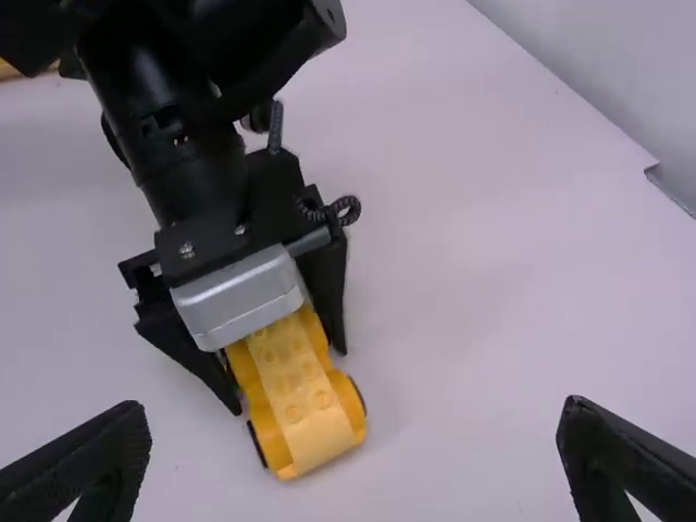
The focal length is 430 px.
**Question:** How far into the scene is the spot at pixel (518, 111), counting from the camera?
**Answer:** 16.6 inches.

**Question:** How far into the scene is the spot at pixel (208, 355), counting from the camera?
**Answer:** 8.3 inches.

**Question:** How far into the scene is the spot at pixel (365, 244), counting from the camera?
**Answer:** 12.5 inches.

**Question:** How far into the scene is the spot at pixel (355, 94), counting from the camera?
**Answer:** 16.3 inches.

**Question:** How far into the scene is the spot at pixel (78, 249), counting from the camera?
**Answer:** 11.6 inches.

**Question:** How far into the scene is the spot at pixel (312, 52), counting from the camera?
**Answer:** 7.1 inches.

